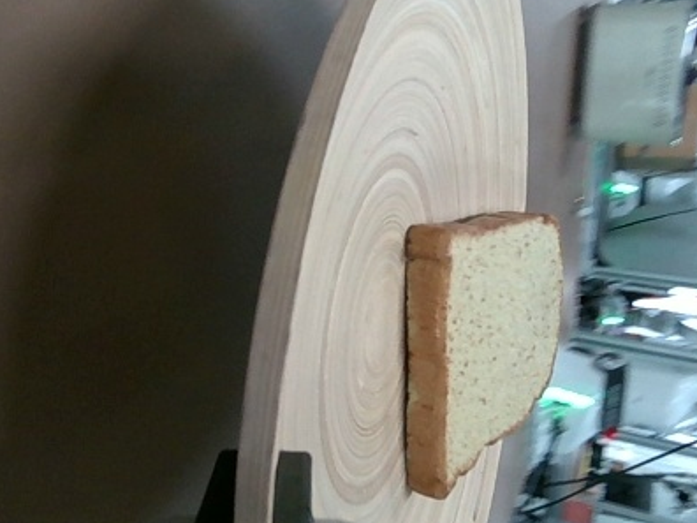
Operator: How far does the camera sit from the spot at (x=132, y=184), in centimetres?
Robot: It's about 19.7 centimetres away.
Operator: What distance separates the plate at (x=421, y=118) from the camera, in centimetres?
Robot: It's about 24.2 centimetres away.
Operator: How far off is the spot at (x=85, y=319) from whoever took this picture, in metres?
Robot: The depth is 0.187 metres.
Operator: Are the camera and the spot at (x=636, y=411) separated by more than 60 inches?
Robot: No
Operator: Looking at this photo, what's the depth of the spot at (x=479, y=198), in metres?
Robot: 0.313 metres.
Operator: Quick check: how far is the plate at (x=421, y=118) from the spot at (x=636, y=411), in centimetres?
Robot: It's about 112.8 centimetres.
